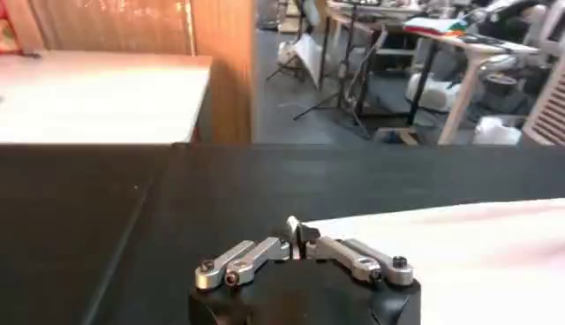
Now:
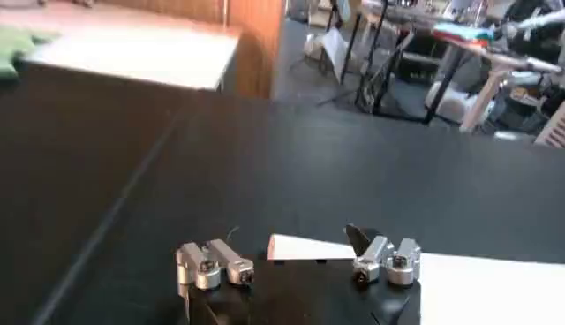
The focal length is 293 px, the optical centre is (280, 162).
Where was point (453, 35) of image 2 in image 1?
[425, 29]
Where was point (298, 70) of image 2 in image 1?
[275, 80]
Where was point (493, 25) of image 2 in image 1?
[461, 12]
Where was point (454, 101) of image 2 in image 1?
[434, 90]
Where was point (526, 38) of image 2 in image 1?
[493, 20]
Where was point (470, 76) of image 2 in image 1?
[447, 64]
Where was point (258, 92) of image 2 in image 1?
[238, 120]
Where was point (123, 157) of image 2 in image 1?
[83, 266]
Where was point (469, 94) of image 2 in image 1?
[449, 84]
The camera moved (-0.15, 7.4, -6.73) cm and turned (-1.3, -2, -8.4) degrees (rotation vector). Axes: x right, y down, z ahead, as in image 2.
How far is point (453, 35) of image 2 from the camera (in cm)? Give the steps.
In image 1: (425, 29)
Lens distortion: small
With the camera's turn undone = (425, 29) rotated by (1.3, 2, 8.4) degrees = (459, 42)
Disparity in y = 42 - 35 = 7 px, too small to triangulate
Estimated depth: about 171.1 cm
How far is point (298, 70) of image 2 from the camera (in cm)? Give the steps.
In image 1: (275, 80)
Lens distortion: small
With the camera's turn undone = (275, 80) rotated by (1.3, 2, 8.4) degrees = (298, 74)
Disparity in y = 74 - 70 = 4 px, too small to triangulate
Estimated depth: about 337.1 cm
